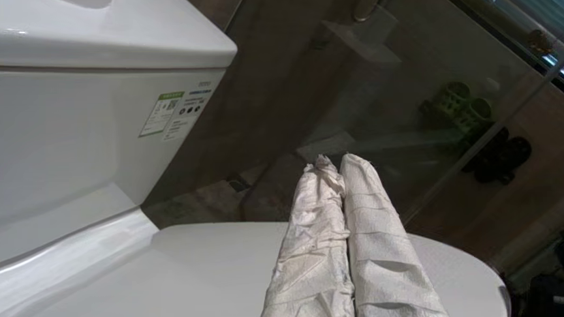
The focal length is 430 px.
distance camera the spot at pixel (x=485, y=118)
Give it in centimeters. 158.1 cm
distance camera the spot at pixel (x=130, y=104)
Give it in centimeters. 45.7 cm
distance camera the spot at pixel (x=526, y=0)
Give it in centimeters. 152.9 cm
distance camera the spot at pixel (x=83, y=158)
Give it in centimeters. 46.4 cm
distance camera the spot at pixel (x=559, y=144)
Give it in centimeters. 148.7 cm
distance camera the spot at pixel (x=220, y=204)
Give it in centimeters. 147.3 cm
